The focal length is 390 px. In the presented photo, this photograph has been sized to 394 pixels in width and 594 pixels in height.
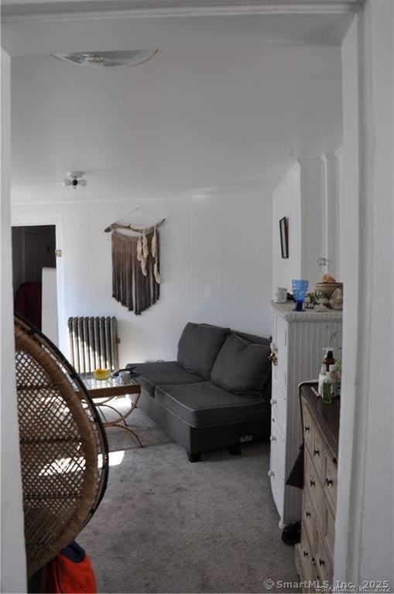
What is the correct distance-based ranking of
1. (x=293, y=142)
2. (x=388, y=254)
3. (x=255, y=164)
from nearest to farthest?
(x=388, y=254) < (x=293, y=142) < (x=255, y=164)

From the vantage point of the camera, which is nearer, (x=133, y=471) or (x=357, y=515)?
(x=357, y=515)

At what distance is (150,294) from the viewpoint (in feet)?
16.2

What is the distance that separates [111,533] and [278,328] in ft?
4.98

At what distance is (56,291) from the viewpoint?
520cm

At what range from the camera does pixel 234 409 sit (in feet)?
10.2

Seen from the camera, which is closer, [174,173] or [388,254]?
[388,254]

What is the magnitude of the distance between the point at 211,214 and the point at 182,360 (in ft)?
6.07

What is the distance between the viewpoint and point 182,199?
4891 millimetres

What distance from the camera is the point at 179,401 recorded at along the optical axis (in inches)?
127

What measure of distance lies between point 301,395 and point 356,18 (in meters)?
1.46

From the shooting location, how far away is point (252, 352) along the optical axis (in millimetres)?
3486

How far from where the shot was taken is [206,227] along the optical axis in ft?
16.0

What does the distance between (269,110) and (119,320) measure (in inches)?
137

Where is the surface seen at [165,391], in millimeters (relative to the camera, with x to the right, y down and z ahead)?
(-289, 863, 3518)

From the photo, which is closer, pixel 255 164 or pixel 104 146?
pixel 104 146

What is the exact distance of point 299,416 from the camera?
6.84 feet

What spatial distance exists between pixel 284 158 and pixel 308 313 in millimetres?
1656

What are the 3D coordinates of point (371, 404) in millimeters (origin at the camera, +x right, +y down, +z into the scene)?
(357, 220, 789)

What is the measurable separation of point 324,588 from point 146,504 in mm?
1468

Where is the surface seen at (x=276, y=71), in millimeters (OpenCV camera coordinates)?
(365, -1033, 1769)

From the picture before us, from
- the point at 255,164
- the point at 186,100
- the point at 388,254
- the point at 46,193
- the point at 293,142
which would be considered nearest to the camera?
the point at 388,254

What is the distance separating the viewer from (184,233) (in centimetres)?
492
